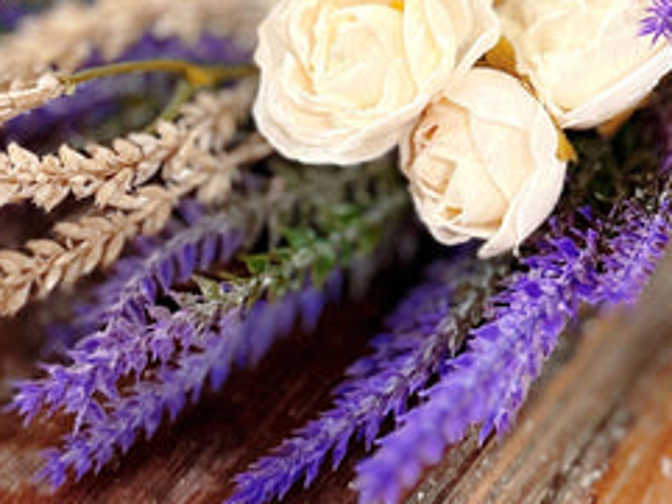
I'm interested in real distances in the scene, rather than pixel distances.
From point [235, 65], how far is point [269, 179]?
Answer:
about 0.026 m
From point [511, 165], how far is the lavender sprig located at [210, 324]?
Answer:
about 0.066 m
What's the depth of point [269, 179] in this frame?
Answer:
about 0.452 m
What's the z-distance of the lavender sprig located at [210, 324] from the camera?
Answer:
about 0.422 m
Report the depth value at point [235, 65].
Answer:
about 0.462 m
Work out how far point [665, 338] is from the camera's viewpoint.
Answer:
about 0.455 m
